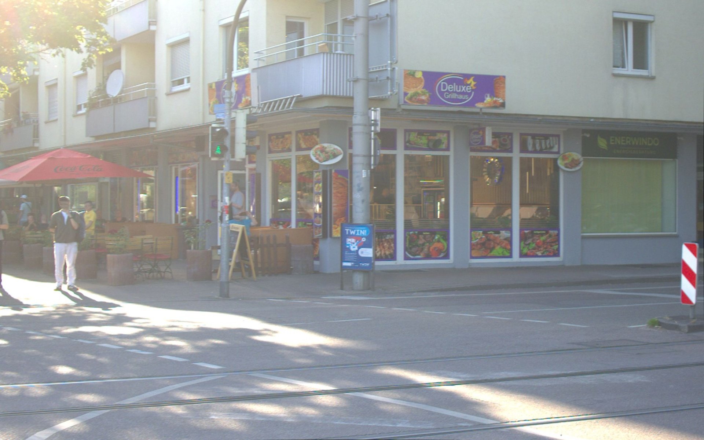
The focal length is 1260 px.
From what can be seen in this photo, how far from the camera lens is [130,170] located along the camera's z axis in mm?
34650

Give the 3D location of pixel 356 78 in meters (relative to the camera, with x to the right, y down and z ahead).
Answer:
(0.14, -2.80, 25.88)

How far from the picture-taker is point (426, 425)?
356 inches

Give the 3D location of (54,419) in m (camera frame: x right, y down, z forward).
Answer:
(-2.20, 1.51, 9.37)

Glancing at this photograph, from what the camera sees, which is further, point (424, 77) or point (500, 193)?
point (500, 193)

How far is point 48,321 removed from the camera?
17658 millimetres

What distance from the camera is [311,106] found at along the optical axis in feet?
89.1

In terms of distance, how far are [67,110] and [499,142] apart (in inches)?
948

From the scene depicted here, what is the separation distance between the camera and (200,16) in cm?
3339

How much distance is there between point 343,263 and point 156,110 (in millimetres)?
11677

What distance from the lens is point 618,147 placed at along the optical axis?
1166 inches

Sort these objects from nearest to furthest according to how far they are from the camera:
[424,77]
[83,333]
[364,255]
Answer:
1. [83,333]
2. [364,255]
3. [424,77]

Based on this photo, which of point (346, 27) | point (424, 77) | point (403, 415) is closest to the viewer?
point (403, 415)

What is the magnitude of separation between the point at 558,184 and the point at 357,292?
788 cm

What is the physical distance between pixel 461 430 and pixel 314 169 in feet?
69.9

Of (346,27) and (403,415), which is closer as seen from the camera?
(403,415)

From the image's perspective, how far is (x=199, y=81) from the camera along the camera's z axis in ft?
111

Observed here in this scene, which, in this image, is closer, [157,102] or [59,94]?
[157,102]

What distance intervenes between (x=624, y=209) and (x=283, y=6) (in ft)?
31.3

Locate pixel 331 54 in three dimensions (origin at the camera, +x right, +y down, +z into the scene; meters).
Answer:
(-0.39, -3.42, 26.88)

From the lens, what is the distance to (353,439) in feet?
28.1

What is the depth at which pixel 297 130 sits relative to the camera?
2824cm

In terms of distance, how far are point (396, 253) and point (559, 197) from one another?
15.9 feet
